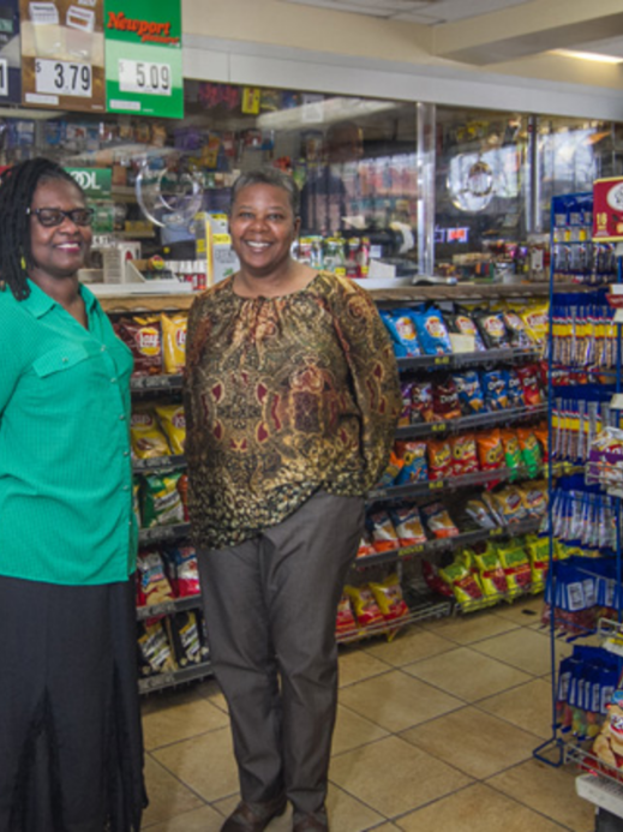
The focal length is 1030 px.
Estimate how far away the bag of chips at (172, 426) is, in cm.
432.0
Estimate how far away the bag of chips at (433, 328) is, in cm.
501.2
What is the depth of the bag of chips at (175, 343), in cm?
423.8
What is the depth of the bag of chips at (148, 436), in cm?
427.3
